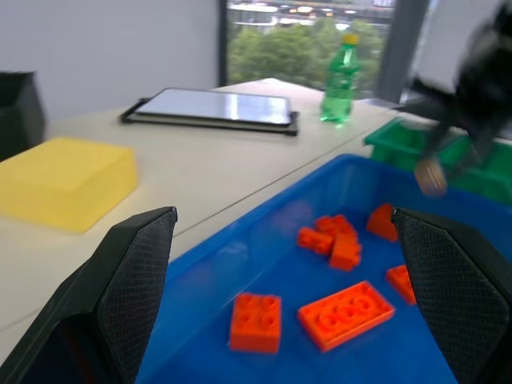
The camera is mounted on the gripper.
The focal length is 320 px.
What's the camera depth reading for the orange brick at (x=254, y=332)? I'd say 19.6 centimetres.
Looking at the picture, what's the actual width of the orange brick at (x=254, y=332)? Looks like 3.1 centimetres.
